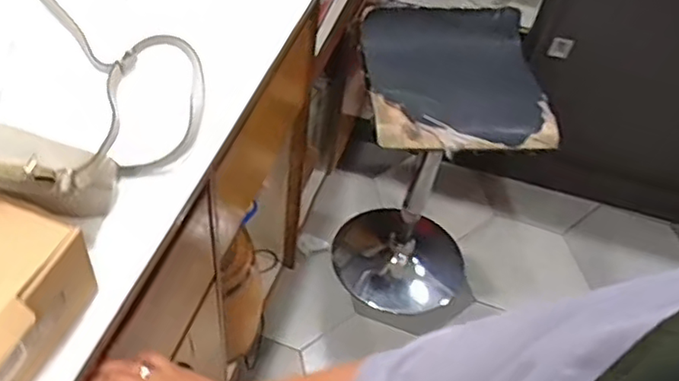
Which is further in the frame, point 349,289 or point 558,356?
point 349,289

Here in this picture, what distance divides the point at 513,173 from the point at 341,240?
2.065 ft

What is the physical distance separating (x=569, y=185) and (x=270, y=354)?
1125 mm

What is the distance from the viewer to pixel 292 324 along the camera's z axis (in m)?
1.662

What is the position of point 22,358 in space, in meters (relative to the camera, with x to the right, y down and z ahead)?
(-0.283, 0.151, 0.500)

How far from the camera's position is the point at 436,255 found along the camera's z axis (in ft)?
5.979

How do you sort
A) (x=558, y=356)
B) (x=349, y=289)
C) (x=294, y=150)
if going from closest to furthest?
(x=558, y=356)
(x=294, y=150)
(x=349, y=289)

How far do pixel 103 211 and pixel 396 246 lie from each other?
1.172m

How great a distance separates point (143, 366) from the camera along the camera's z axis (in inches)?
23.63

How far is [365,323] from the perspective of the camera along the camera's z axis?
1.626 m

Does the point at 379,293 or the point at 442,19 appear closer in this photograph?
the point at 442,19

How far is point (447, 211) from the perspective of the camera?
6.414ft

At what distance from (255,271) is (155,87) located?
584 mm

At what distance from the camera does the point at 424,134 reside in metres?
1.267

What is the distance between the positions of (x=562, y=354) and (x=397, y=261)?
1.431 m

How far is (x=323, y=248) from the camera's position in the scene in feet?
5.739

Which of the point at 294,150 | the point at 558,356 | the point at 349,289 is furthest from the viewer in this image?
the point at 349,289

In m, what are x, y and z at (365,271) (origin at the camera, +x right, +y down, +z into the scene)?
(0.064, 0.230, 1.732)

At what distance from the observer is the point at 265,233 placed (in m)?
1.527

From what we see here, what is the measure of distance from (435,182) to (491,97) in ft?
2.075

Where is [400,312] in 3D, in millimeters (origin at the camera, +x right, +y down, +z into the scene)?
(158, 339, 1704)

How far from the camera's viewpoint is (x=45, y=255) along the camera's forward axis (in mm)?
508
